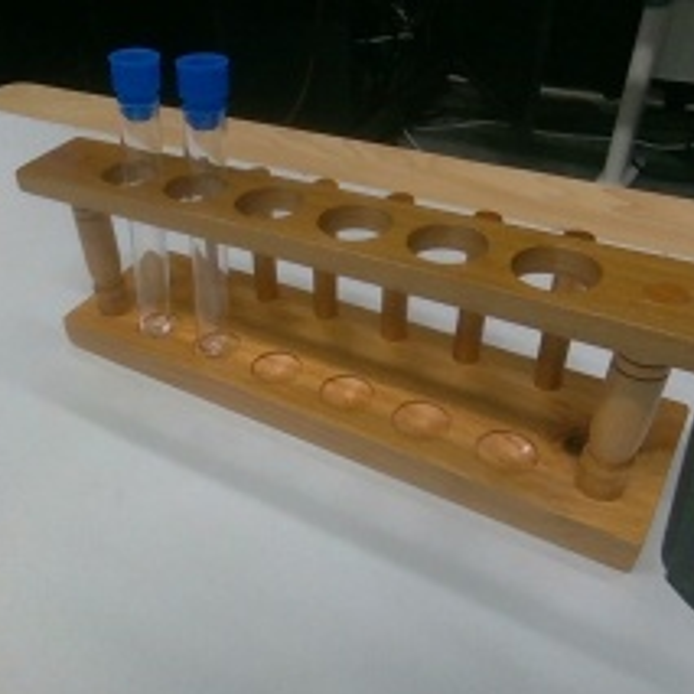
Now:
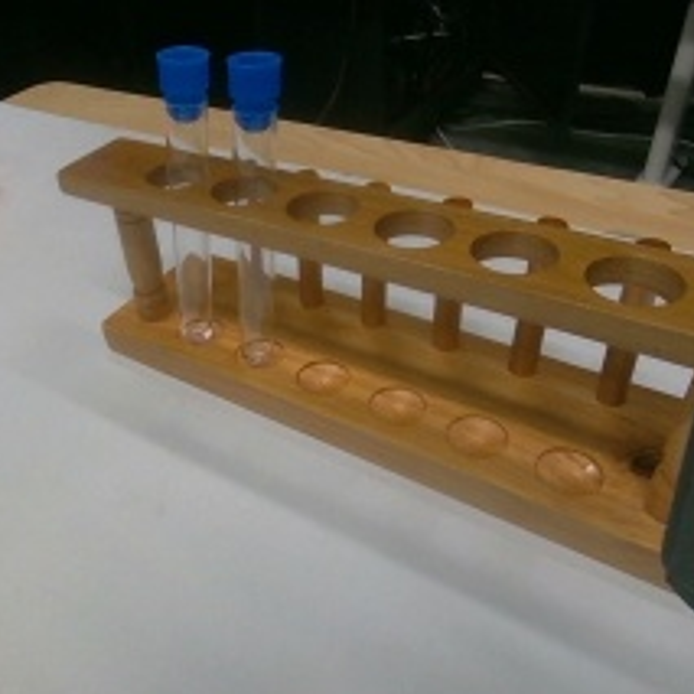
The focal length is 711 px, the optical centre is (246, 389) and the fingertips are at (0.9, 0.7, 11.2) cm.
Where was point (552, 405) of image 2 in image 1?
[492, 390]
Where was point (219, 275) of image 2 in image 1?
[177, 270]
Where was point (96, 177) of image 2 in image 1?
[52, 175]
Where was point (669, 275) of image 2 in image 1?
[589, 263]
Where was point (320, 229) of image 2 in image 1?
[267, 223]
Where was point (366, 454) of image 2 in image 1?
[317, 440]
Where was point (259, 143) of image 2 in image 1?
[209, 142]
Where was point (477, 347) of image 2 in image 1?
[423, 336]
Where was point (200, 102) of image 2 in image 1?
[152, 102]
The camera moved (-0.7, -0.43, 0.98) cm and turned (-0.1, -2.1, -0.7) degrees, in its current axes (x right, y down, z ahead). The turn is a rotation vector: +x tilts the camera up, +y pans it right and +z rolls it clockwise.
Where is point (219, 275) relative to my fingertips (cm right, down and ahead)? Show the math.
Match in image 1: (177, 270)
Lens distortion: small, but the shift is too small to rely on once the turn is undone
Depth by eye ≈ 32.6 cm
Right of the camera = (x - centre x) · depth / focal length = (219 - 246) · 32.6 / 711 = -1.2 cm
Down from the camera = (y - centre y) · depth / focal length = (275 - 389) · 32.6 / 711 = -5.2 cm
From the fingertips = (right, down, depth) - fingertips = (-1.2, -5.2, 32.6) - (0.9, 0.7, 11.2) = (-2.1, -5.9, 21.4) cm
Between the fingers? no
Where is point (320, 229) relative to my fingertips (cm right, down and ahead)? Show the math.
Match in image 1: (267, 223)
Lens distortion: small
With the camera's turn undone = (267, 223) rotated by (0.1, 2.1, 0.7) degrees = (295, 222)
Parallax in x = 295 - 320 = -25 px
Pixels from centre = 295 - 246 = 49 px
Depth = (focal length · move right - pixels from centre · move ahead) / parallax = (711 · (-0.7) - 49 · 0.98) / (-25) = (-497.7 - 48.02) / (-25) = -545.72 / (-25) = 21.8 cm
Right of the camera = (x - centre x) · depth / focal length = (320 - 246) · 21.8 / 711 = 2.3 cm
Down from the camera = (y - centre y) · depth / focal length = (229 - 389) · 21.8 / 711 = -4.9 cm
From the fingertips = (right, down, depth) - fingertips = (2.3, -4.9, 21.8) - (0.9, 0.7, 11.2) = (1.4, -5.6, 10.6) cm
Between the fingers? no
